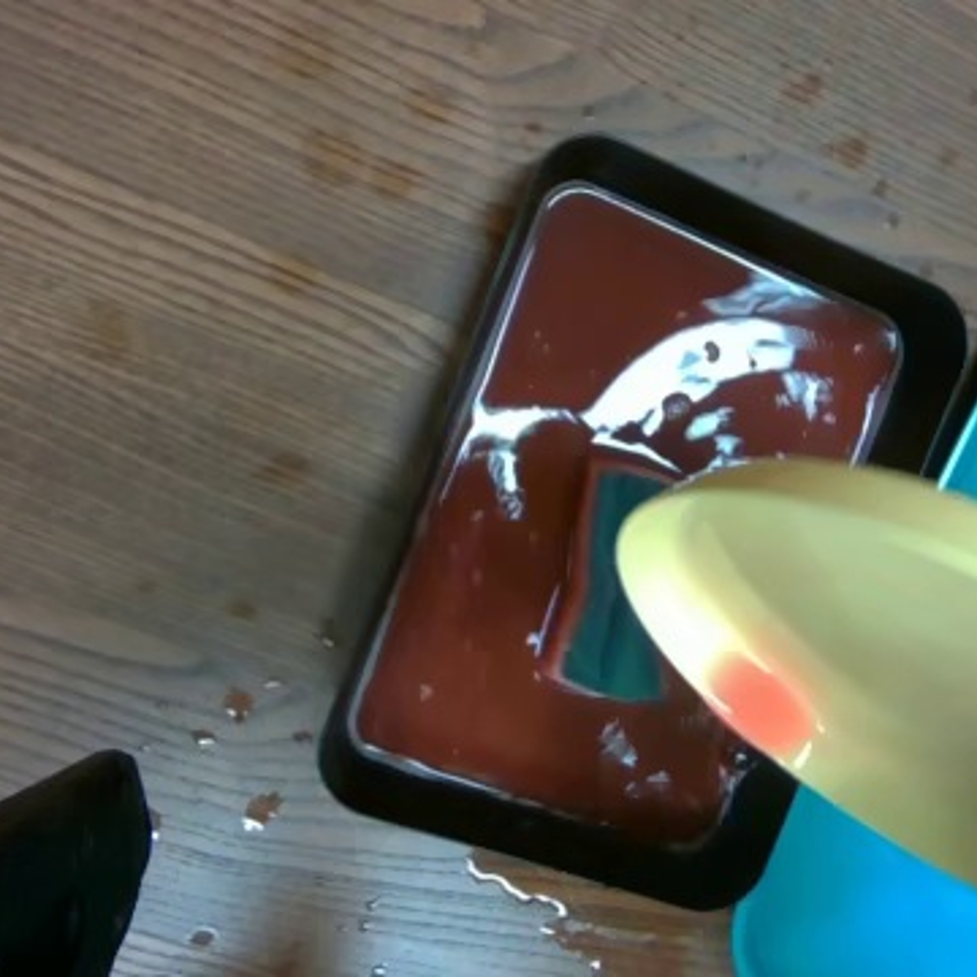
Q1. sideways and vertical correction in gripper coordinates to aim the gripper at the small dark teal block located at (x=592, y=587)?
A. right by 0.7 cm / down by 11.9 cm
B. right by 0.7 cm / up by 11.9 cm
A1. A

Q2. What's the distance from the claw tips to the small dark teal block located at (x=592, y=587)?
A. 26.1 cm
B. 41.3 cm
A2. A

